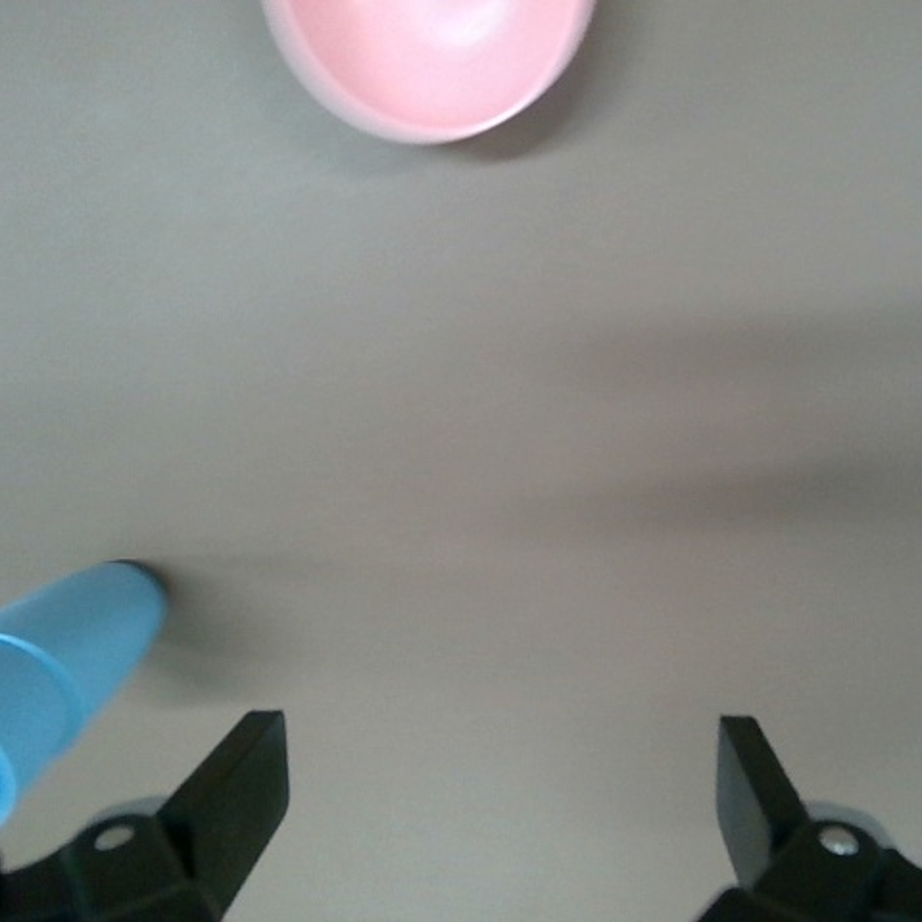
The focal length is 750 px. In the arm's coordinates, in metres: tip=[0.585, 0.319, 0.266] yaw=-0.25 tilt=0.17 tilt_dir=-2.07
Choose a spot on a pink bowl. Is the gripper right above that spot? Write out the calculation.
Pink bowl: at (423, 72)
Spot straight below the gripper: (553, 437)
Offset right in the picture ≈ -0.060 m
Offset up in the picture ≈ 0.186 m
Picture right, in the arm's axes = (cos(yaw), sin(yaw)) = (cos(-0.25), sin(-0.25)) = (0.969, -0.247)
Picture up, in the arm's axes = (-sin(yaw), cos(yaw)) = (0.247, 0.969)
Move = offset right * picture right + offset up * picture up = -0.060 * (0.969, -0.247) + 0.186 * (0.247, 0.969) = (-0.012, 0.195) m
New position = tip + move = (0.585, 0.319) + (-0.012, 0.195) = (0.573, 0.514) m
Distance to move = sqrt((-0.012)^2 + 0.195^2) = 0.195 m
Lined up (within 0.02 m)? 0.195 >= 0.02, so no
